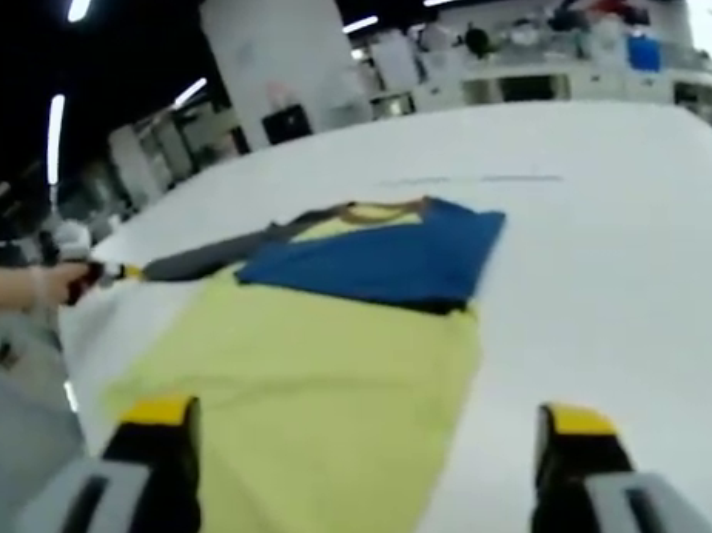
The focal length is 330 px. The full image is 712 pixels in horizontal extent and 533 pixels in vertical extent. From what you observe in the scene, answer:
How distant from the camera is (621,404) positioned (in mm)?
130

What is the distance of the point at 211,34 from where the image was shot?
248.4cm

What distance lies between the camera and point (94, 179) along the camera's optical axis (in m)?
3.90

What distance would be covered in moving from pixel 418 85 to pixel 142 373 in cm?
249.0

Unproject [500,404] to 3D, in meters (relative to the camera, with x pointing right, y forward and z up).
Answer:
(0.087, 0.171, -0.085)

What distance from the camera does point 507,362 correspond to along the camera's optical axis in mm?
193

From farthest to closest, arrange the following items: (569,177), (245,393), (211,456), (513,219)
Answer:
1. (569,177)
2. (513,219)
3. (245,393)
4. (211,456)

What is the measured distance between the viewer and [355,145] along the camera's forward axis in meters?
0.88

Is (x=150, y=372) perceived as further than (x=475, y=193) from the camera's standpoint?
No

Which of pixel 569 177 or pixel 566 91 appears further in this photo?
pixel 566 91

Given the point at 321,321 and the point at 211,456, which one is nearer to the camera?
the point at 211,456

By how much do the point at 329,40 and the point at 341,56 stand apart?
0.766 ft

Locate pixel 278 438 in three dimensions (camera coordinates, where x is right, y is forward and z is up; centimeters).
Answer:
(-5.4, 19.8, -12.0)

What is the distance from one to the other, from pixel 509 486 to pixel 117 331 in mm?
545

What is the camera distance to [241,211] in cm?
68.4

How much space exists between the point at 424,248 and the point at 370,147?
22.33 inches

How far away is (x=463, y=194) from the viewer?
16.34 inches

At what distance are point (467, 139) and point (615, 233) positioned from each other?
1.458ft

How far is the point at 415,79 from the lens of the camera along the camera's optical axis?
85.68 inches

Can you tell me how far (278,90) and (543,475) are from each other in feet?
10.21

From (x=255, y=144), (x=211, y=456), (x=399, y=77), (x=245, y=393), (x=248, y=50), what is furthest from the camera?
(x=255, y=144)

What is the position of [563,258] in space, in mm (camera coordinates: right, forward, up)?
(188, 250, 6)

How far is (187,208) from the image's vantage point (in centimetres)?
97.4
